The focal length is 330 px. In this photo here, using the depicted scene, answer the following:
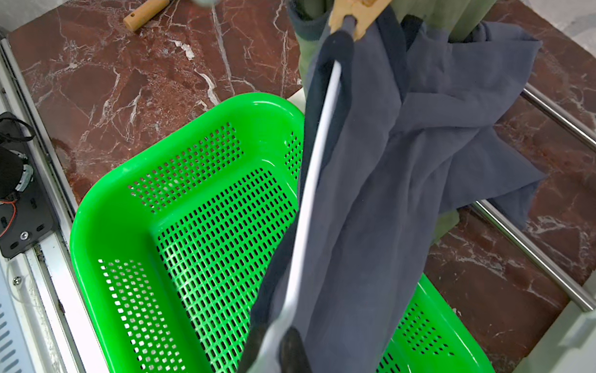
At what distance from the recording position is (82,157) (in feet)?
1.430

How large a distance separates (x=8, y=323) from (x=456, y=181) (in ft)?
1.793

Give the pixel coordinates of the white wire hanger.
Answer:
(312,171)

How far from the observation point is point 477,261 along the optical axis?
41.0 centimetres

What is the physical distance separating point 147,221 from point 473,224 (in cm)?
39.7

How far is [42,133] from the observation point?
445 millimetres

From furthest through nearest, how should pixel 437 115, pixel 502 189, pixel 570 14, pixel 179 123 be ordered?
pixel 570 14
pixel 179 123
pixel 502 189
pixel 437 115

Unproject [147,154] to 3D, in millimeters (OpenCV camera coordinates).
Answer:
(-161, -32, 334)

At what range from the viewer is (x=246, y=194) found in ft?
1.374

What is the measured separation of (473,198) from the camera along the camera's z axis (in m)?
0.398

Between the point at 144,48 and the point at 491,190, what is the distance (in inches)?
20.42

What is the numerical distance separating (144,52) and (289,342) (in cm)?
52.4

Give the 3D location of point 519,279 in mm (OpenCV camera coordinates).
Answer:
(249, 96, 405)

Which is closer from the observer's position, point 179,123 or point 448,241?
point 448,241

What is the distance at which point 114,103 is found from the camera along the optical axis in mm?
460

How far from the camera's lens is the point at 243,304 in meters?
0.383

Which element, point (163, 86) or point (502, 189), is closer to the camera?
point (502, 189)

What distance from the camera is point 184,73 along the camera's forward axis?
1.563ft
